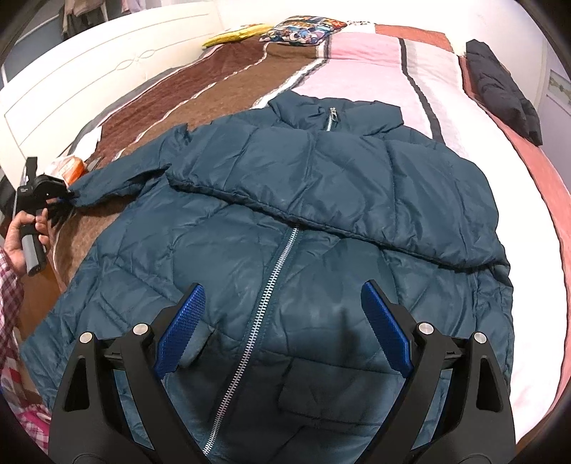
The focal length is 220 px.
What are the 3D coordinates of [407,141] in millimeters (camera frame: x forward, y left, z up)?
(284, -193, 138)

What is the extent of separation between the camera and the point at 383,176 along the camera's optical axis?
0.717ft

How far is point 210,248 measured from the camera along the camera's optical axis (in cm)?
20.3

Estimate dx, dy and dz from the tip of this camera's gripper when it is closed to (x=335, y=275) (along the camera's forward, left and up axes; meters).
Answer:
(0.052, -0.043, -0.002)

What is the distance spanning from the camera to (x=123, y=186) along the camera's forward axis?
0.264 meters

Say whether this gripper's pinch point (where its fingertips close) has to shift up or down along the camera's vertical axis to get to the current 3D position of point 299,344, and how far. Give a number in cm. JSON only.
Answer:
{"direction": "down", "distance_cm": 5.4}

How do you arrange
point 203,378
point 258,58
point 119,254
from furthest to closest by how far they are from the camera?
point 258,58 > point 119,254 > point 203,378

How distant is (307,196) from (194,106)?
51.2 centimetres

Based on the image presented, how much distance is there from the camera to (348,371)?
0.480ft

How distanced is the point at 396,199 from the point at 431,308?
0.374 feet

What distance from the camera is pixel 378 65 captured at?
712 millimetres

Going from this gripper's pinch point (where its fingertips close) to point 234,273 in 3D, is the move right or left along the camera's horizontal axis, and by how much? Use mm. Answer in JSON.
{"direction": "left", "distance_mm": 44}

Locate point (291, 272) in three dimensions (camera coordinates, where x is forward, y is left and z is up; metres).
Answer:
(0.187, -0.007, -0.037)

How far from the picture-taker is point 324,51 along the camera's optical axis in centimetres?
78.9

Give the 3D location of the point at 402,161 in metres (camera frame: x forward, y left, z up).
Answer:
(0.226, -0.143, 0.081)

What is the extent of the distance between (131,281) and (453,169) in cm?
41.8

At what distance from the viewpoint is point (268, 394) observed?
5.47 inches

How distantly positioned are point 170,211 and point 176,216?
14 mm

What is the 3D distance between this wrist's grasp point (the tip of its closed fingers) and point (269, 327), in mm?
56

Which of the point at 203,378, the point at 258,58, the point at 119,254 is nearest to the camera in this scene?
the point at 203,378

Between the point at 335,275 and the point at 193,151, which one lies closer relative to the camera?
the point at 335,275

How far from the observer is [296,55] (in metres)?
0.832

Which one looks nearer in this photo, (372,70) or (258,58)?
(372,70)

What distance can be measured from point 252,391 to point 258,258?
4.65 inches

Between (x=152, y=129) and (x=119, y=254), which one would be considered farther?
(x=152, y=129)

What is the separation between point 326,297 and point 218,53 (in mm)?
1334

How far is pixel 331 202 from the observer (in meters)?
0.211
